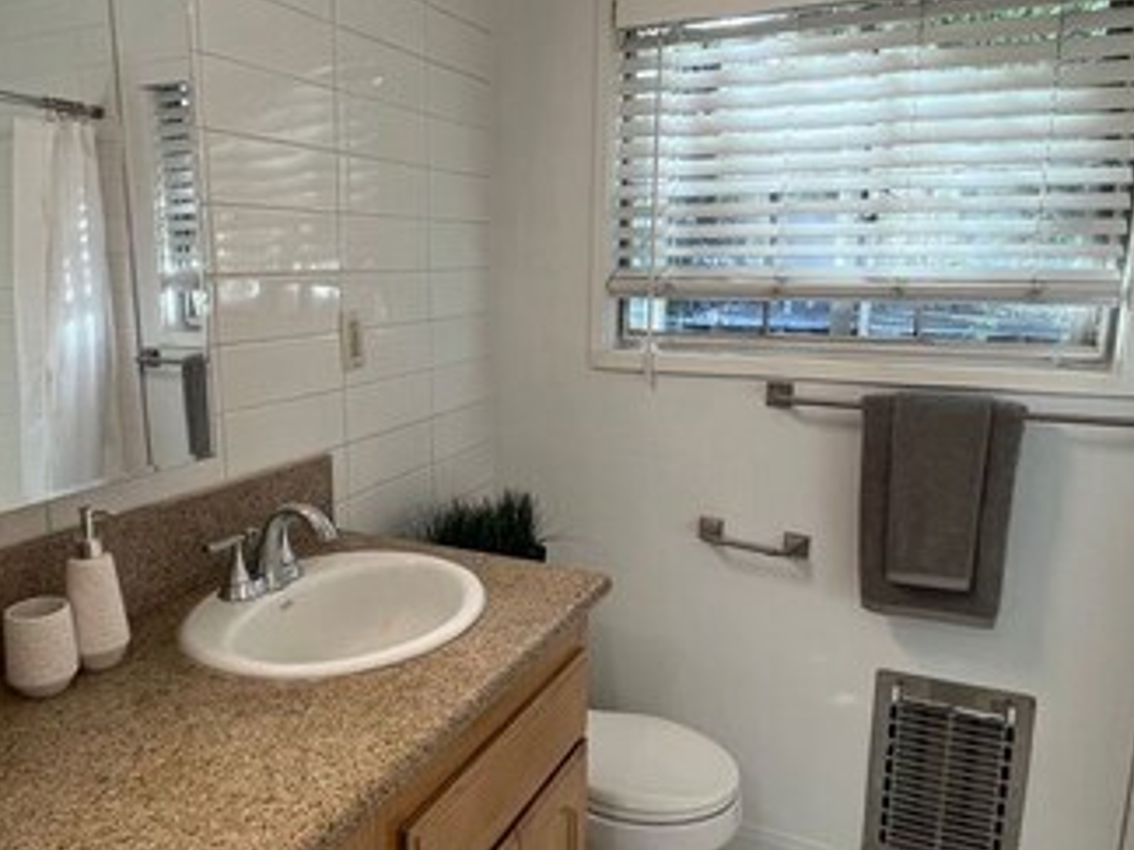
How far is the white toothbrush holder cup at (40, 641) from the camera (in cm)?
101.1
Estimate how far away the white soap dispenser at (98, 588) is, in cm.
107.5
